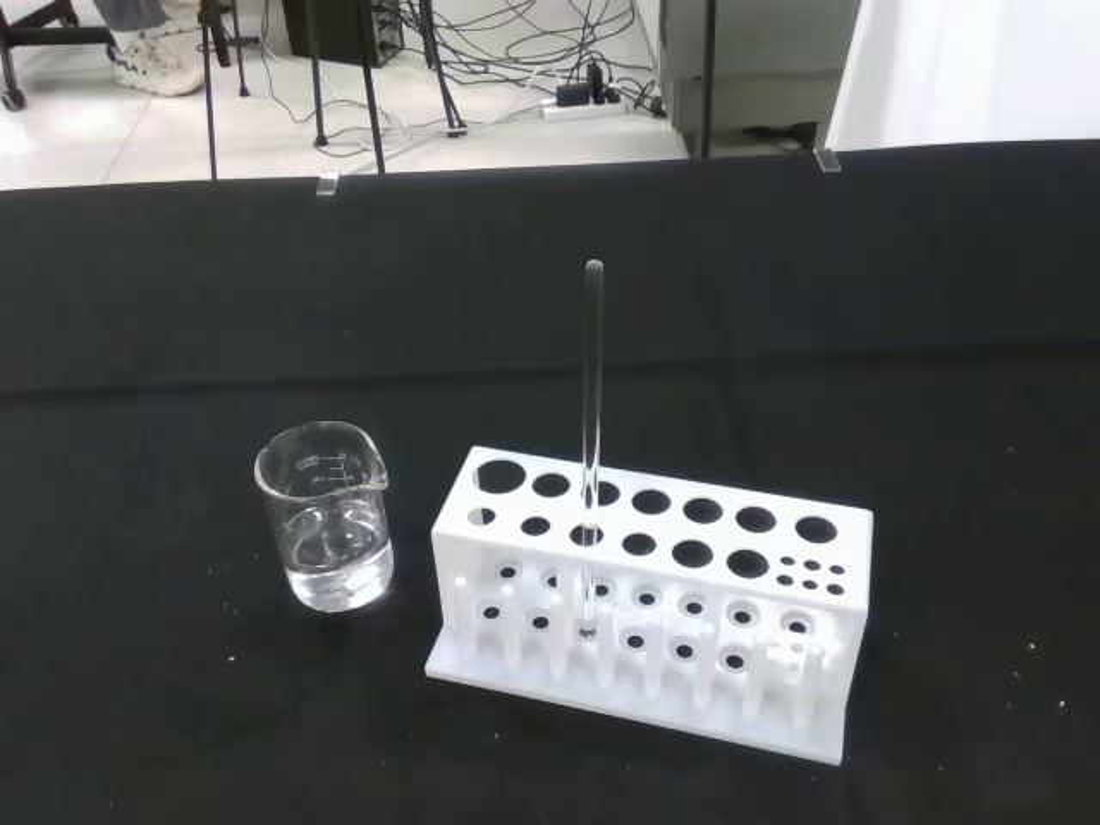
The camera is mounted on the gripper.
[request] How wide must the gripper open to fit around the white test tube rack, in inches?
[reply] About 5.2 inches.
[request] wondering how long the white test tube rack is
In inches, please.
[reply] About 8.9 inches.
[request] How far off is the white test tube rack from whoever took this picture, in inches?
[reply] About 21.5 inches.
